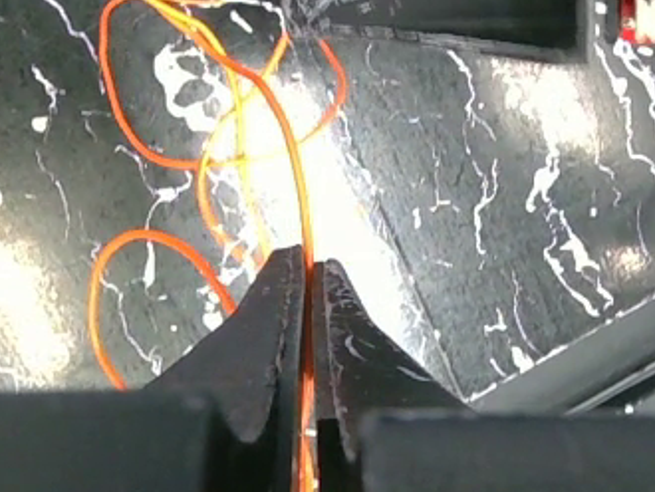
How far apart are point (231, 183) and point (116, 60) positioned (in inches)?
2.70

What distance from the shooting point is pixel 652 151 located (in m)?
0.363

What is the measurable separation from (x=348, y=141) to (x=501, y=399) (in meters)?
0.259

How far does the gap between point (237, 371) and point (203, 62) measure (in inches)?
9.69

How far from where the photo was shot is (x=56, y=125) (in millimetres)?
307

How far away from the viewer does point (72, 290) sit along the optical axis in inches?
12.62

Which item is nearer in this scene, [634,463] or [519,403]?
[634,463]

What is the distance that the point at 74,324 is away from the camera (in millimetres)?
323

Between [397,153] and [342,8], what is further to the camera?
[397,153]

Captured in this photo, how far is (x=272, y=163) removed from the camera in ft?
1.074

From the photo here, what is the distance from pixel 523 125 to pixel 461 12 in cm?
17.9

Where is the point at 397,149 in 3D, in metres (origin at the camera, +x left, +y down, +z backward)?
(-0.031, -0.043, -0.337)

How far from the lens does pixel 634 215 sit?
36.7 centimetres

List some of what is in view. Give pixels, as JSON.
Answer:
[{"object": "cables", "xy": [215, 56]}]

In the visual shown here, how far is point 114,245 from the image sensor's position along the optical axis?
1.051ft

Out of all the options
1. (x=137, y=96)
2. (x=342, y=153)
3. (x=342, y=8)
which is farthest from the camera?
(x=342, y=153)

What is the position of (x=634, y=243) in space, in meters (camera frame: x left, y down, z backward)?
(-0.146, -0.002, -0.370)

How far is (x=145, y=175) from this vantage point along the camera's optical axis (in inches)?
12.50
